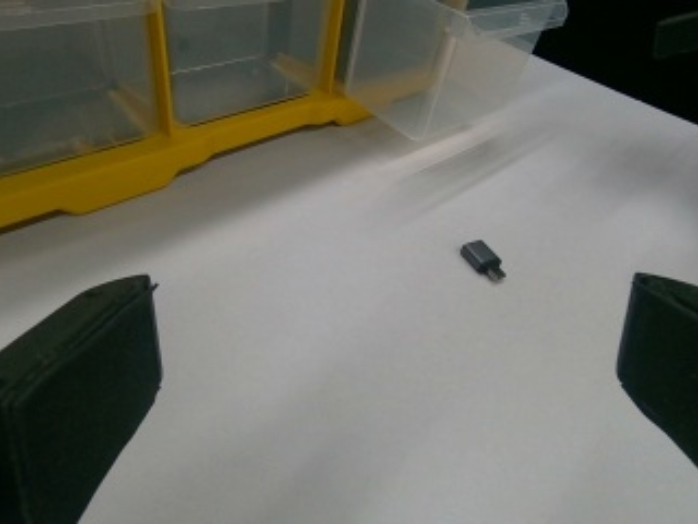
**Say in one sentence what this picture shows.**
A small dark adapter lies on a white surface between two black gripper fingers, with a set of clear drawers behind it.

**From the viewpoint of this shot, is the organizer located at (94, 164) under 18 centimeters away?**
no

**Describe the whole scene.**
A white tabletop fills most of the view, with a small dark grey adapter resting on it. At the back is a yellow-framed organizer with clear plastic drawers, and the drawer on the right is pulled open. Two black gripper fingers reach in from the left and right edges.

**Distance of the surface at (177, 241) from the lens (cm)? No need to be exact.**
24 centimeters

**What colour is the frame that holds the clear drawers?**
The frame is yellow.

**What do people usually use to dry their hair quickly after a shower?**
A hair dryer

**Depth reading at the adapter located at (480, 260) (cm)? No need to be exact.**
26 centimeters

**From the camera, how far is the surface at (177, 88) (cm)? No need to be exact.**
25 centimeters

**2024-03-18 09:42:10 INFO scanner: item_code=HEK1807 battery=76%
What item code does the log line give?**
The item code is HEK1807.

